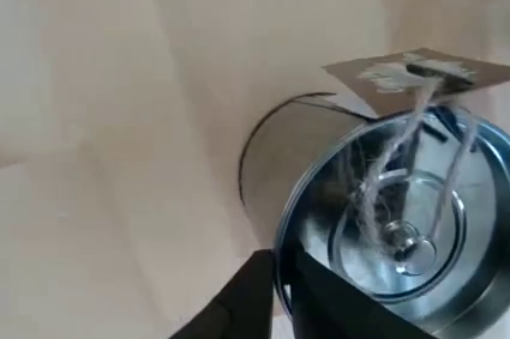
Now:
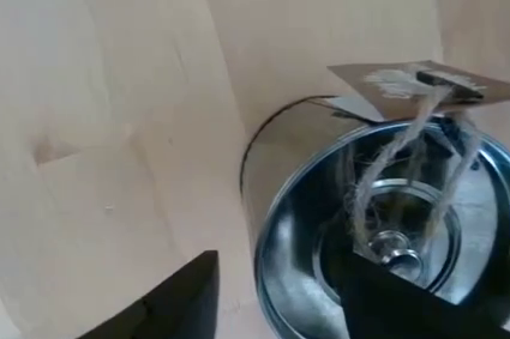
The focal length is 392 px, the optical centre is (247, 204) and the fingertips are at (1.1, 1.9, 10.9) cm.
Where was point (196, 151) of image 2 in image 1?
[152, 156]
